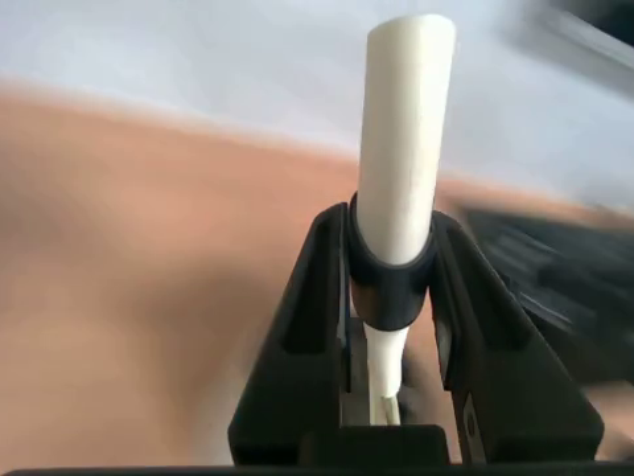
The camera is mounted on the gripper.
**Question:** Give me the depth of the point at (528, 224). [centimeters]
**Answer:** 94.2

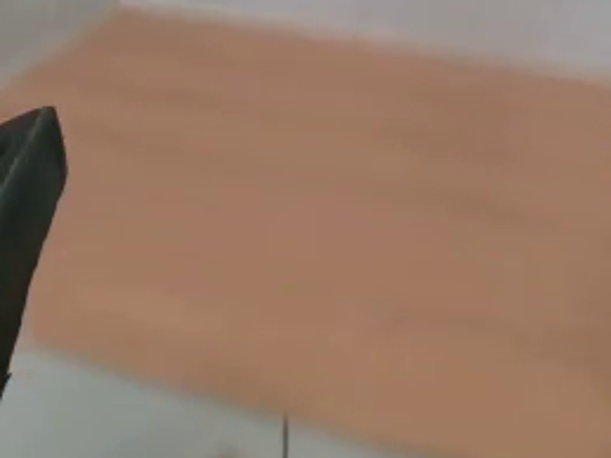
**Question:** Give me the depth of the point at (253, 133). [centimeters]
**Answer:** 73.6

